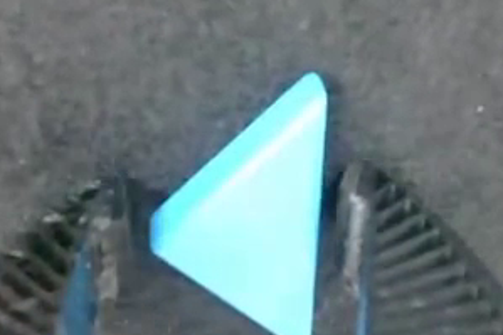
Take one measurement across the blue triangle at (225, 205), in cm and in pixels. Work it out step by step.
Real span: about 2.4 cm
Edge pixels: (165, 201), (320, 213)
Apparent span = sqrt((320 - 165)^2 + (213 - 201)^2) = 155 px
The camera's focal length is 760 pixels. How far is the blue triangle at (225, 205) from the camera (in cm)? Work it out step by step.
Depth = focal length * real span / apparent span = 760 * 2.4 / 155 = 11.8 cm
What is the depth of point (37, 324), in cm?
9.3
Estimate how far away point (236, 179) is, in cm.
11.7
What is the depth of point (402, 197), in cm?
11.3
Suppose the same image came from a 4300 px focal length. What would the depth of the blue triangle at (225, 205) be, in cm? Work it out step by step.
Depth = focal length * real span / apparent span = 4300 * 2.4 / 155 = 66.6 cm
